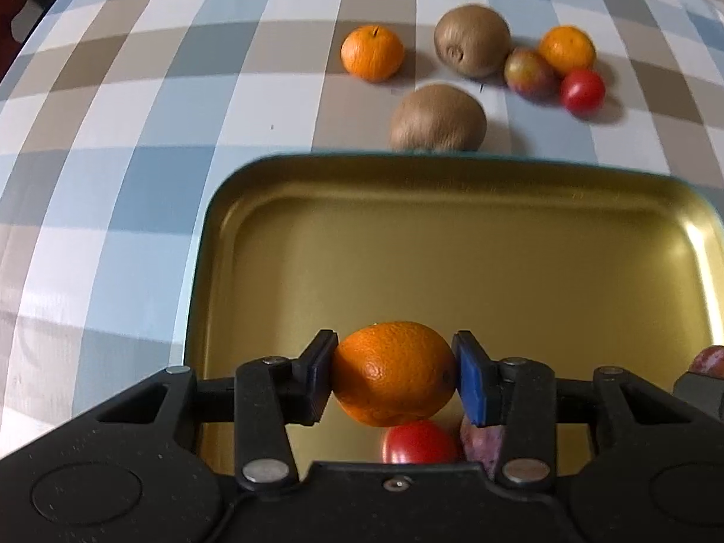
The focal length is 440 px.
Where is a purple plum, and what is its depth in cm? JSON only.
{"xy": [481, 440], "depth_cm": 18.0}
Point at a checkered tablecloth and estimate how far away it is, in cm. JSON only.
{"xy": [157, 147], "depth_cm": 26.8}
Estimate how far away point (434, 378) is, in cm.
13.0
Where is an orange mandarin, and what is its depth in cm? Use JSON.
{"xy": [391, 373], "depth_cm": 12.8}
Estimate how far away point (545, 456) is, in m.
0.06
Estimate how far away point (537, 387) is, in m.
0.09
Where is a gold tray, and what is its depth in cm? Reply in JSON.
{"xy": [453, 255], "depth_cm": 24.6}
